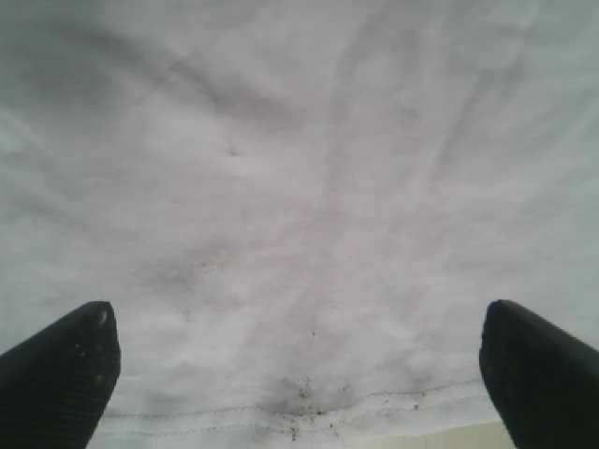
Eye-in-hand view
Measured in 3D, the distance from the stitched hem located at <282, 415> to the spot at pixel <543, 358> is 11 cm.
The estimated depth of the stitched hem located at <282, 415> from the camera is 18 cm.
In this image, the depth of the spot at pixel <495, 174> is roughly 16 cm.
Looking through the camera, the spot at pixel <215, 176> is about 15 cm away.
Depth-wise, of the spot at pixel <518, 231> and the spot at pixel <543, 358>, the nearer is the spot at pixel <543, 358>.
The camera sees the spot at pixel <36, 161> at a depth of 14 cm.
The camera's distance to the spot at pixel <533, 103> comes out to 15 cm.
